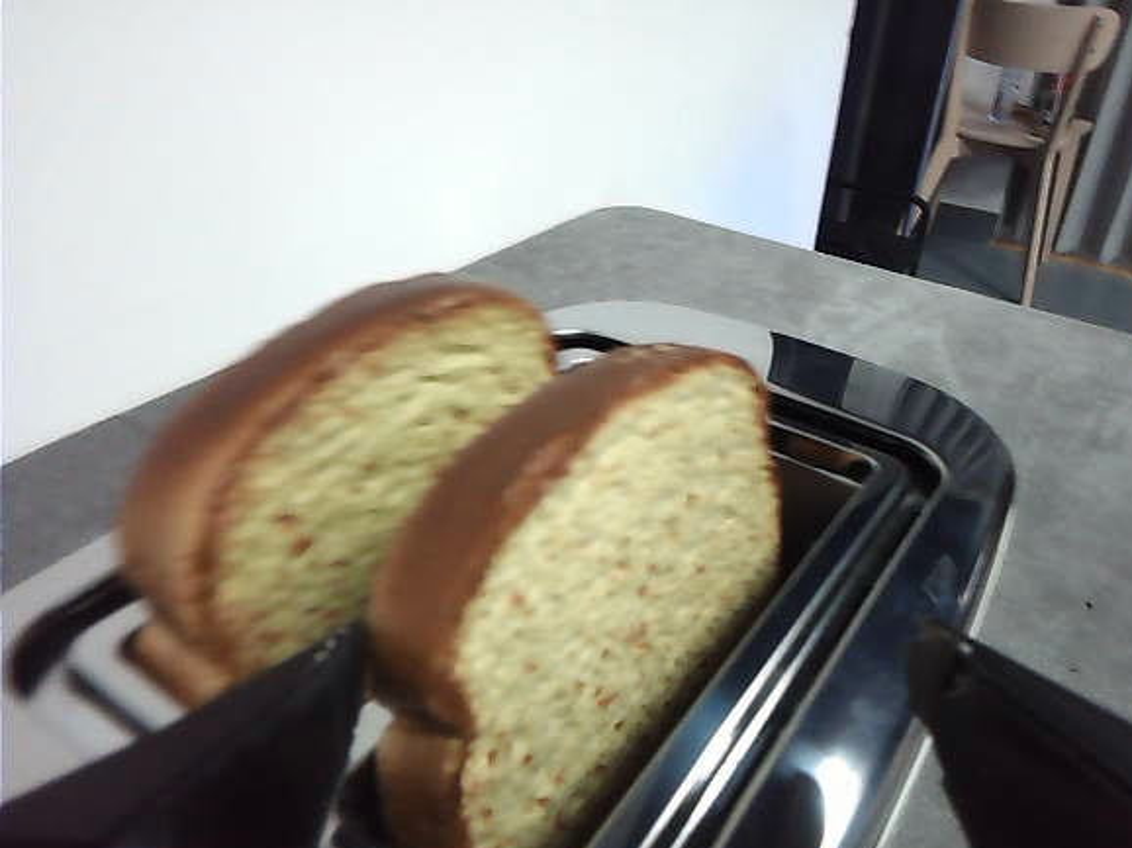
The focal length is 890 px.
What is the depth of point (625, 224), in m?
0.889
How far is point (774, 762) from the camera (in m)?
0.145
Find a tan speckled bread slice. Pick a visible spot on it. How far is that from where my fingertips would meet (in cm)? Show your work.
Where the fingertips would meet: pixel (640, 650), depth ≈ 13.3 cm
Tan speckled bread slice: pixel (580, 566), depth ≈ 14.5 cm
Forward = object depth − fingertip depth = 14.5 − 13.3 = 1.2 cm
Right of the fingertips ≈ -1.0 cm
Down from the fingertips ≈ -1.1 cm
Total distance = √(forward² + right² + down²) = √(1.2² + (-1.0)² + (-1.1)²) = 1.9 cm
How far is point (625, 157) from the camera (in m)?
0.940
